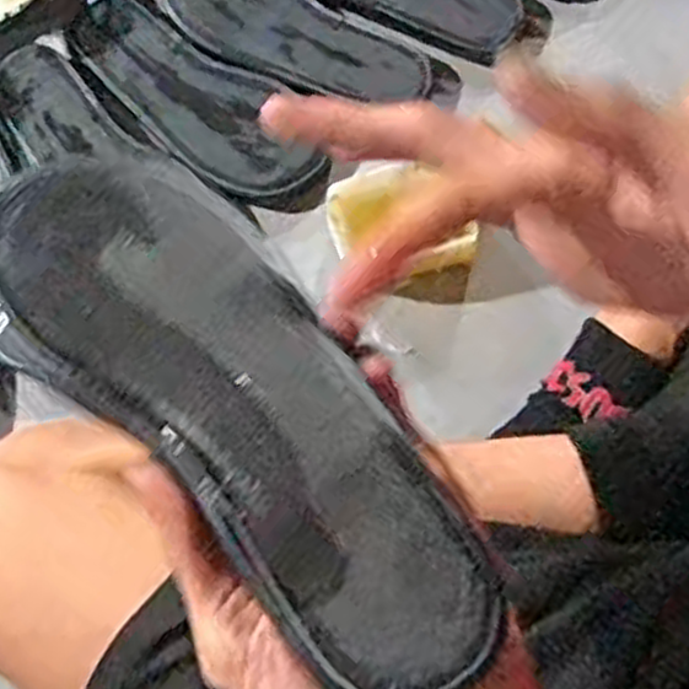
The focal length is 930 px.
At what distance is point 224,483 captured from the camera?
0.306 meters

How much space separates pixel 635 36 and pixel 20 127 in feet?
1.554

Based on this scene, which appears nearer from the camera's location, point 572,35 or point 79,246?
point 79,246

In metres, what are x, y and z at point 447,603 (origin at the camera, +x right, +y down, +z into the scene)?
(0.031, 0.076, 0.296)

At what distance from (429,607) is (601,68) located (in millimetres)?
515

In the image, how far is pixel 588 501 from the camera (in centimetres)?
53.2

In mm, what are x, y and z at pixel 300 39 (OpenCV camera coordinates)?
(-34, -233, 685)

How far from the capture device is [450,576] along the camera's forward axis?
300 mm

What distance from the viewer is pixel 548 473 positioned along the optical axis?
0.541 metres

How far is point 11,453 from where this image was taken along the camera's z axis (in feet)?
1.594

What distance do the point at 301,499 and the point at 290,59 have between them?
0.462 m

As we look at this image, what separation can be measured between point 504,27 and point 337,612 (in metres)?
0.535

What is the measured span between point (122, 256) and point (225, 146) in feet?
1.189

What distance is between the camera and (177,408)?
0.318 meters

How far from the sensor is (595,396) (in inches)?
22.84

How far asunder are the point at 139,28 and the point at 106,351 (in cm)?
45.2

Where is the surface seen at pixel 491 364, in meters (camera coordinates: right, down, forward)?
(0.098, 0.011, 0.631)

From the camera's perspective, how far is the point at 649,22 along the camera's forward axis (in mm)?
691

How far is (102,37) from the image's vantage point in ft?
2.283
